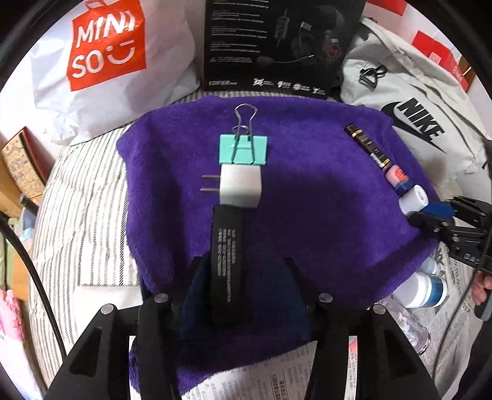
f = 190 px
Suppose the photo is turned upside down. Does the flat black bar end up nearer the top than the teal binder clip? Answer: yes
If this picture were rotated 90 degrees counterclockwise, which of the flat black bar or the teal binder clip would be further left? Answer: the teal binder clip
